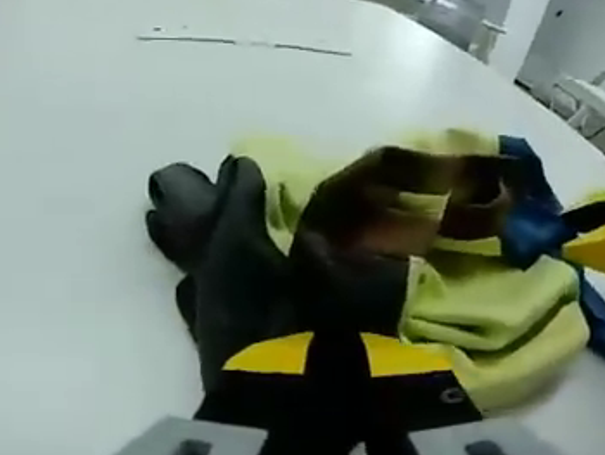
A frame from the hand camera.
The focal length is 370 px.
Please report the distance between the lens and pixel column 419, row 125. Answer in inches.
~12.8 in

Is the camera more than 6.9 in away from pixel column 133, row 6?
yes

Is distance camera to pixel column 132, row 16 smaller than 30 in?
yes

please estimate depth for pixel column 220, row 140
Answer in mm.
~231 mm

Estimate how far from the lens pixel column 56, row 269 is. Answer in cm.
~13.5 cm

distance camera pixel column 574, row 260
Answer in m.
~0.169 m

